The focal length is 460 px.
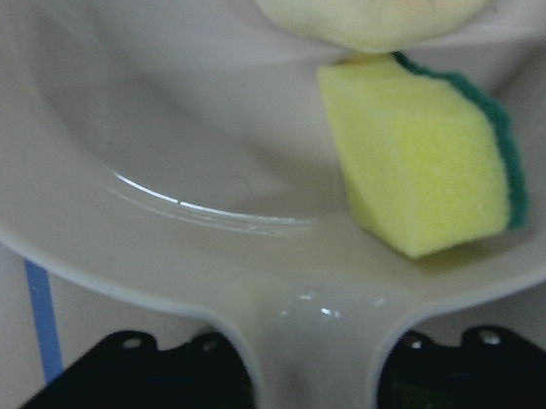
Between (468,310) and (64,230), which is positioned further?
(468,310)

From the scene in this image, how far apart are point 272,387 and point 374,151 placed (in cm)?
6.7

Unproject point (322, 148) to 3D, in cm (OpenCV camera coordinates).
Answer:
(1.8, -2.0, 16.5)

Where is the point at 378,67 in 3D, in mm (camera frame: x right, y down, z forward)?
(32, -42, 141)

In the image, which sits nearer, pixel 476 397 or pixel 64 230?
pixel 476 397

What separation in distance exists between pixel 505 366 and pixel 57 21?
0.556ft

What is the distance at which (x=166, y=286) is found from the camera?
12.9 cm

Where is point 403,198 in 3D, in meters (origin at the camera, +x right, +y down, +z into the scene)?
(0.033, -0.002, 0.117)

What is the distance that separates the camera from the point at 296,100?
0.529ft

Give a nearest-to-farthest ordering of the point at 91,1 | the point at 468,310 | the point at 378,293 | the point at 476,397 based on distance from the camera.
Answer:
the point at 476,397 → the point at 378,293 → the point at 91,1 → the point at 468,310

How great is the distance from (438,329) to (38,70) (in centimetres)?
18.0

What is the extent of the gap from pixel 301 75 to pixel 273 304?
0.264 ft

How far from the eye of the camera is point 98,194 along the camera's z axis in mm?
157

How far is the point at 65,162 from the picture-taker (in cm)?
15.7

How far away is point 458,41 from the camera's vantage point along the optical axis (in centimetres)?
16.1

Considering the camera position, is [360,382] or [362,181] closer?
[360,382]

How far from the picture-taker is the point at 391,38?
0.461 feet

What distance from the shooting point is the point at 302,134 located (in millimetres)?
164

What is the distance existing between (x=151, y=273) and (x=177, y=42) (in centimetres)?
8.1

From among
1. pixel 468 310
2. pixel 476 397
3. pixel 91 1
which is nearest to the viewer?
pixel 476 397

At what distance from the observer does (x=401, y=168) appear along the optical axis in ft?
0.375

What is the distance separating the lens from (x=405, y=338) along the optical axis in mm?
115

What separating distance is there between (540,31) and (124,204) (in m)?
0.158
